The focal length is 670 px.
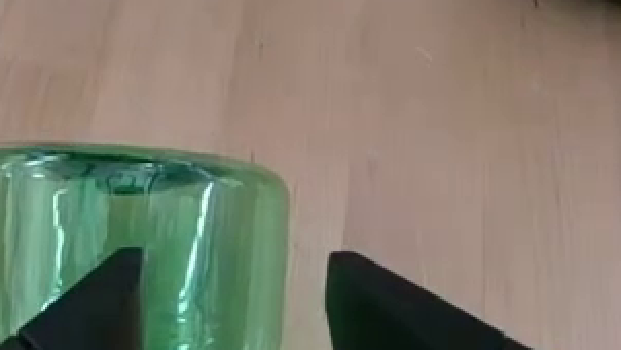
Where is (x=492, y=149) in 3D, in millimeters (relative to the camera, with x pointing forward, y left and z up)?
(249, -62, 9)

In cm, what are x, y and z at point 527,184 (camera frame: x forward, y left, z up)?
(24.6, -7.2, -0.3)

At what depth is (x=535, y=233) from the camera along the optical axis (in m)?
0.24

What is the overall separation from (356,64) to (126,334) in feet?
0.61

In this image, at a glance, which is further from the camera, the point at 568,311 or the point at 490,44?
the point at 490,44

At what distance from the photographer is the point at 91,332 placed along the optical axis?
7.3 centimetres

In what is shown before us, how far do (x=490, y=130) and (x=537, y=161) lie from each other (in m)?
0.02

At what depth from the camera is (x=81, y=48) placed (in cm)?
24.1

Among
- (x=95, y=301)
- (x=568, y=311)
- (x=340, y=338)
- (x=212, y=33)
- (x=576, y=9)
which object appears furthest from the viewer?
(x=576, y=9)

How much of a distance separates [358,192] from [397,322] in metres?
0.15

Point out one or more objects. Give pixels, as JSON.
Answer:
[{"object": "spray bottle", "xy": [208, 299]}]

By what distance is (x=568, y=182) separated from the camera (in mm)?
249

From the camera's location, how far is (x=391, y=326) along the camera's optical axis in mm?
84

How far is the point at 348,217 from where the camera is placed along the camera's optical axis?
0.758 feet

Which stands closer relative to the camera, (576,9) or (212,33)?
(212,33)

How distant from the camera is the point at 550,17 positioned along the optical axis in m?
0.28

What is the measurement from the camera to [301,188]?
0.763 ft

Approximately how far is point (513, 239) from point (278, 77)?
97 mm
